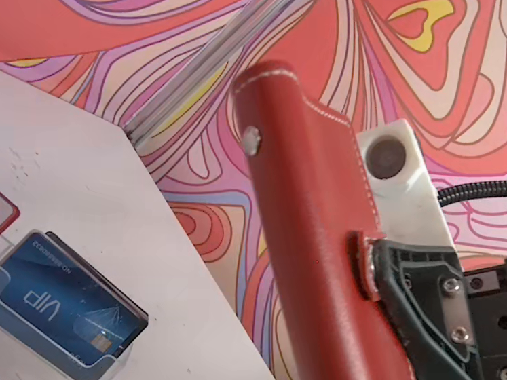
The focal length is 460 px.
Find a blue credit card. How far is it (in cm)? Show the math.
Location: (49, 299)
Endpoints: (4, 262), (115, 356)
Apparent span = √((115 - 4)² + (356 - 262)²) = 145 px
Real span ≈ 8.7 cm
Distance = focal length × real span / apparent span = 460 × 8.7 / 145 = 27.6 cm
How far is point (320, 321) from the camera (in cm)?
11.7
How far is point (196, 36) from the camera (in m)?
0.833
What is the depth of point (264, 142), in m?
0.128
